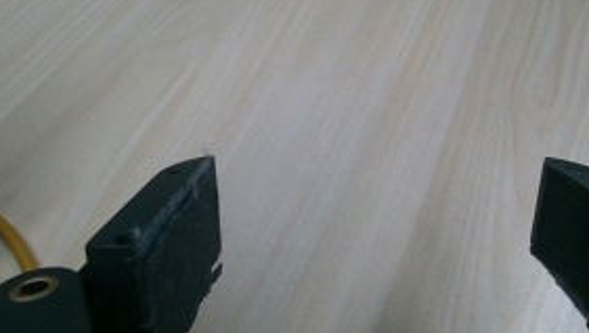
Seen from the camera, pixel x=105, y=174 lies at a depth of 7.6 inches.
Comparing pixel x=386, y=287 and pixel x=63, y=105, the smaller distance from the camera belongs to pixel x=386, y=287.
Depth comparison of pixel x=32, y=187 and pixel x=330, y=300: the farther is pixel x=32, y=187.
